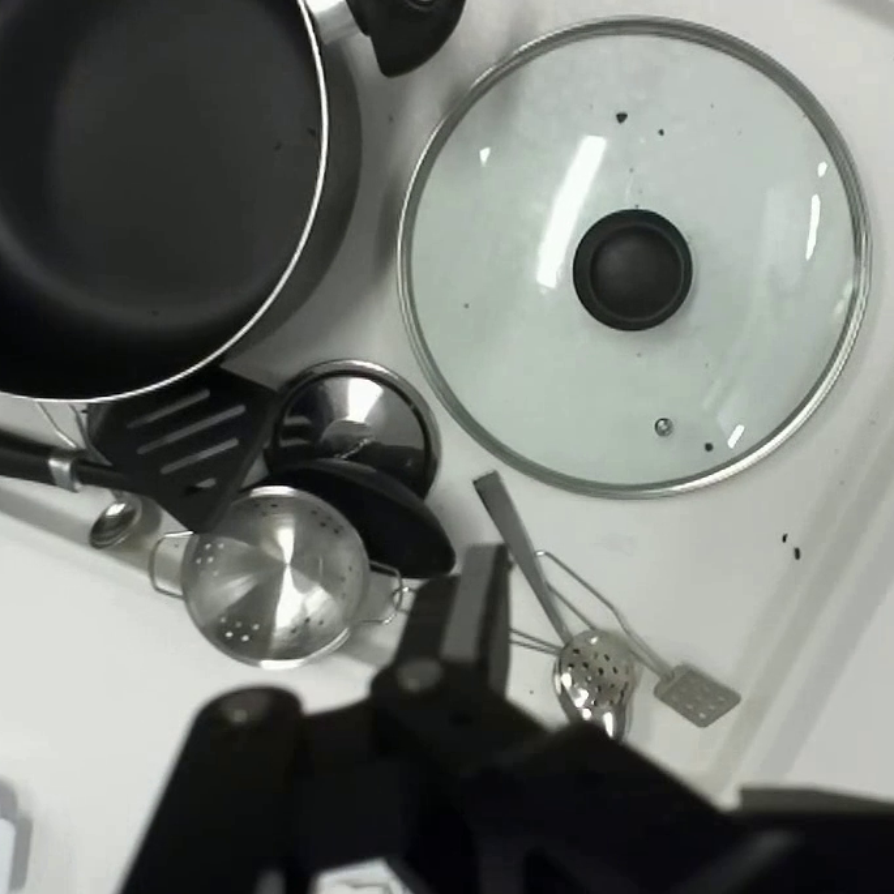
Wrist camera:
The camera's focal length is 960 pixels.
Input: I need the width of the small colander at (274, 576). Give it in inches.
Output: about 4.0 inches
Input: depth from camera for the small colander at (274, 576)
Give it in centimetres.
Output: about 50.3 centimetres
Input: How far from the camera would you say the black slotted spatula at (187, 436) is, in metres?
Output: about 0.504 metres
